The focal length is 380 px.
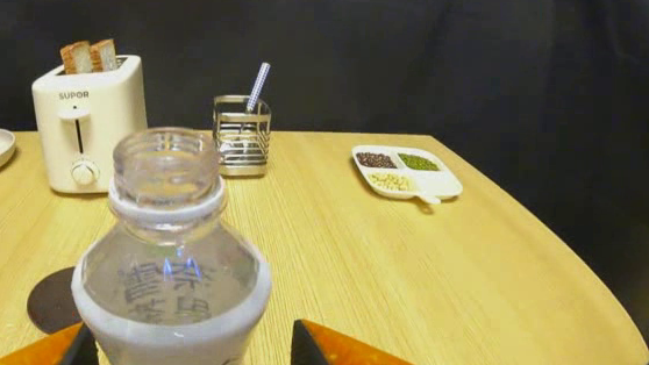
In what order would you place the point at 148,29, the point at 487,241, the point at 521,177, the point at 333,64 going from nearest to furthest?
the point at 487,241 → the point at 148,29 → the point at 333,64 → the point at 521,177

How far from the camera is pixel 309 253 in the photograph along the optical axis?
1.202ft

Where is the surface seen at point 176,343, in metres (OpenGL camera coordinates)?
(-0.037, -0.052, -0.090)

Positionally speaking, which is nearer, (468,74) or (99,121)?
(99,121)

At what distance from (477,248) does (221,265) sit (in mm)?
380

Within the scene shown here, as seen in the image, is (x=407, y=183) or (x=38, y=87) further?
(x=407, y=183)

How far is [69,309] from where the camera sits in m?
0.226

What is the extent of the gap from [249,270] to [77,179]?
36.0 centimetres

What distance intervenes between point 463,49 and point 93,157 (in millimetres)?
715

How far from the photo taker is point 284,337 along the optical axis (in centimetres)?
26.2

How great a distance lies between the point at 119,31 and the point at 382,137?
531mm

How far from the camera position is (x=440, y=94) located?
0.754 m

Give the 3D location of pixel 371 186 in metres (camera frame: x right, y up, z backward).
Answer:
(0.063, -0.006, -0.500)

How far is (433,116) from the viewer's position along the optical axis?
0.775 meters

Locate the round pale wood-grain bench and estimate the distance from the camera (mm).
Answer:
[371, 287], 332 mm

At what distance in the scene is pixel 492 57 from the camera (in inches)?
29.16

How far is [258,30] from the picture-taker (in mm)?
594

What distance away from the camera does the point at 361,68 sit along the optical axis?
0.681 m

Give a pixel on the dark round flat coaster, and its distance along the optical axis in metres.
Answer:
(52, 302), 0.227 metres
